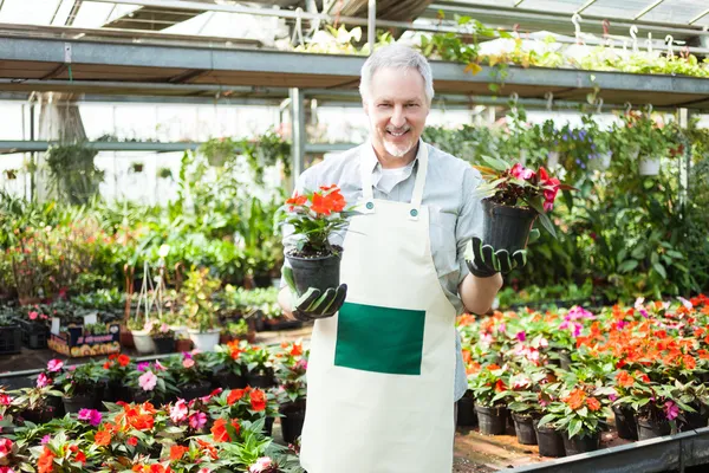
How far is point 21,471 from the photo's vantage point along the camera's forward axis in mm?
2682

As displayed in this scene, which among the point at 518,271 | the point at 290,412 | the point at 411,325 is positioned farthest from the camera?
the point at 518,271

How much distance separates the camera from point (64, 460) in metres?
2.63

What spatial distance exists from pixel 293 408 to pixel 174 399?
67cm

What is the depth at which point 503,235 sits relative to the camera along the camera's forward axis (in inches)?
73.9

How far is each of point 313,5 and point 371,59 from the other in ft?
19.8

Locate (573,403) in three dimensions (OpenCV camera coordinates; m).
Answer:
(0.94, 0.72, 3.53)

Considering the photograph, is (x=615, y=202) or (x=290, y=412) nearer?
(x=290, y=412)

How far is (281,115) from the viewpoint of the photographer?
8.29m

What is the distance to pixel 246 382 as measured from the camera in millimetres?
4398

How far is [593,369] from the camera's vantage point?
4035 mm

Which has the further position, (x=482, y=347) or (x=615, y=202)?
(x=615, y=202)

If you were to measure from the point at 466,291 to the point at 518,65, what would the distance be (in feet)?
16.2

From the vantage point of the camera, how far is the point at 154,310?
261 inches

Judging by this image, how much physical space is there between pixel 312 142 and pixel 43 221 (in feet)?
8.57

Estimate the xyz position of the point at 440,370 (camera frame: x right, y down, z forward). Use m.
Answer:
(0.22, 0.34, 2.09)

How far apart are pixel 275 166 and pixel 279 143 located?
0.24 meters

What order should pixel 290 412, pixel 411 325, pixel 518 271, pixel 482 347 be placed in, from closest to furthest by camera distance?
1. pixel 411 325
2. pixel 290 412
3. pixel 482 347
4. pixel 518 271

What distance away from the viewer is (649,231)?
7746 mm

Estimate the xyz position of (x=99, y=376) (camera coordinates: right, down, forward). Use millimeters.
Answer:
(-1248, 686, 4035)

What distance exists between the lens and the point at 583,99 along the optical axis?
797 centimetres

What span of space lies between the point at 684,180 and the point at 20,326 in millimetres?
6242

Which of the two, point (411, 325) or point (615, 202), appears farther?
point (615, 202)
